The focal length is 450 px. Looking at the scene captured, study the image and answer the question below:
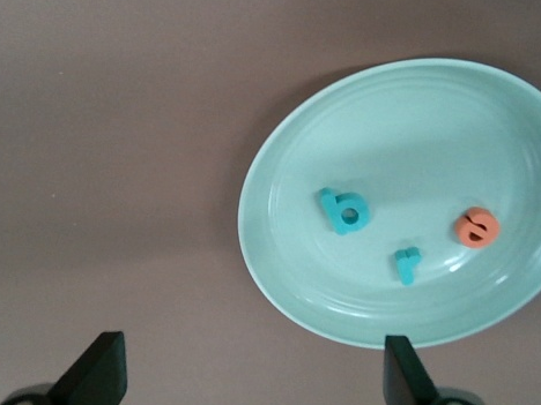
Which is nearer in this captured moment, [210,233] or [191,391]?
[210,233]

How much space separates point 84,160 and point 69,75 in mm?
53

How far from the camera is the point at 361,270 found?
30.4 centimetres

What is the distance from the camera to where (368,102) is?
0.241 m

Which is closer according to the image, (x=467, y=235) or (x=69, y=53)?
(x=69, y=53)

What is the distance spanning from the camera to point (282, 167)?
0.861ft

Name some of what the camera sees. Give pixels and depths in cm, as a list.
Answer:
- green plate [436,124]: 24.6 cm

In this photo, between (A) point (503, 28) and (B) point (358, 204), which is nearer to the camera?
(A) point (503, 28)

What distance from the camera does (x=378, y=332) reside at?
1.023 feet

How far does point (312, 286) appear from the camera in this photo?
0.306 metres

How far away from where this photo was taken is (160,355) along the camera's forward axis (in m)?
0.370

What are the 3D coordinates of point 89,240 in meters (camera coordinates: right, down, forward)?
(-0.123, 0.026, 0.311)

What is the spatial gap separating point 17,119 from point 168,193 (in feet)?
0.318

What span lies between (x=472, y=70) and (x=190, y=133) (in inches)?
6.17

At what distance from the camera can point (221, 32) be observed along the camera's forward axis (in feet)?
0.760

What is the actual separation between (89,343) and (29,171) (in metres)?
0.156

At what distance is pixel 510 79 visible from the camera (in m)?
0.207

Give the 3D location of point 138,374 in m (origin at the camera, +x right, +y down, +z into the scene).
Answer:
(-0.110, 0.144, 0.384)
